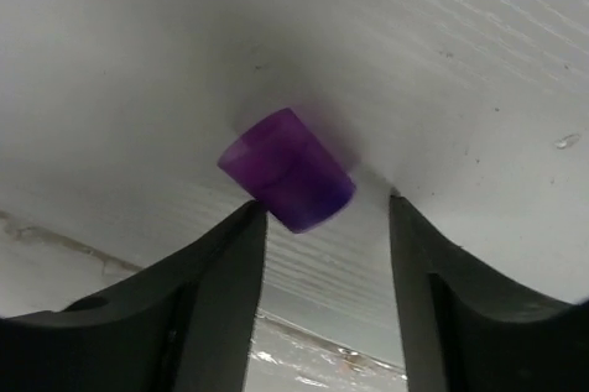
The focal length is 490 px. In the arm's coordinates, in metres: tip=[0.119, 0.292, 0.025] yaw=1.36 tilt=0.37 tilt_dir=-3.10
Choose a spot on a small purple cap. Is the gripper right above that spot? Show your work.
Small purple cap: pixel (287, 170)
Going straight down, the gripper lands at: (326, 209)
Offset right in the image ~ -0.009 m
Offset up in the image ~ 0.019 m
Image right, in the arm's axes = (cos(yaw), sin(yaw)) = (cos(1.36), sin(1.36)) = (0.209, 0.978)
Image up, in the arm's axes = (-sin(yaw), cos(yaw)) = (-0.978, 0.209)
Move = offset right * image right + offset up * image up = -0.009 * (0.209, 0.978) + 0.019 * (-0.978, 0.209) = (-0.020, -0.005) m
Target = tip + move = (0.119, 0.292) + (-0.020, -0.005) = (0.099, 0.287) m
Distance to move = sqrt((-0.020)**2 + (-0.005)**2) = 0.021 m
Lined up (within 0.02 m)? 0.021 >= 0.02, so no
